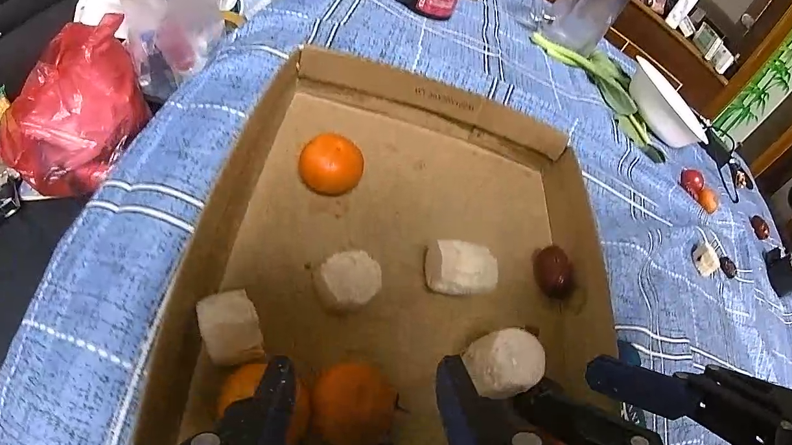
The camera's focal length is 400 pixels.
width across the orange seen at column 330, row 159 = 3 cm.
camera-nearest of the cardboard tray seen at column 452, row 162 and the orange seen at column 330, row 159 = The orange.
